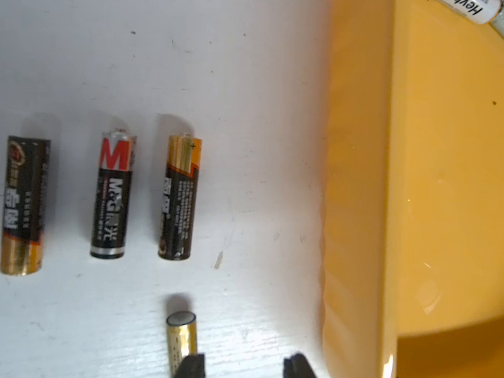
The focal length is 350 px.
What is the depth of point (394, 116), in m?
0.106
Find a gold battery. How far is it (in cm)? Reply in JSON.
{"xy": [181, 323], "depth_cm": 14.8}
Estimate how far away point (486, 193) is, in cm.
19.8
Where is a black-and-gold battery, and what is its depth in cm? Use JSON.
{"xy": [27, 167], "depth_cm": 12.7}
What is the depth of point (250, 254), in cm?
16.6
